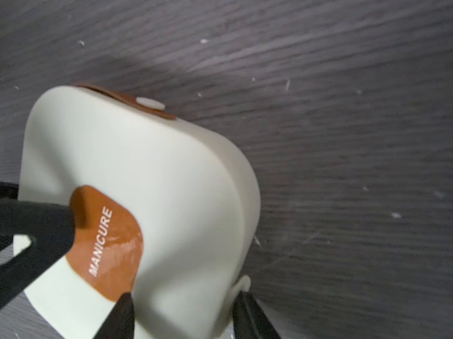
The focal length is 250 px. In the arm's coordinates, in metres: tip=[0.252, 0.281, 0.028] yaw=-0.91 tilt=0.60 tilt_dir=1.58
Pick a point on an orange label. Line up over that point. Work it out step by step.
Orange label: at (104, 255)
Where the gripper would land: (196, 302)
Error right in the picture ≈ -0.033 m
Error up in the picture ≈ 0.015 m
Picture right, in the arm's axes = (cos(yaw), sin(yaw)) = (cos(-0.91), sin(-0.91)) = (0.614, -0.790)
Picture up, in the arm's axes = (-sin(yaw), cos(yaw)) = (0.790, 0.614)
Move = error right × picture right + error up × picture up = -0.033 × (0.614, -0.790) + 0.015 × (0.790, 0.614) = (-0.008, 0.035) m
Goal = tip + move = (0.252, 0.281) + (-0.008, 0.035) = (0.244, 0.316) m
Distance to move = √((-0.008)² + 0.035²) = 0.036 m
Lined up before moving (within 0.02 m)? 0.036 ≥ 0.02, so no
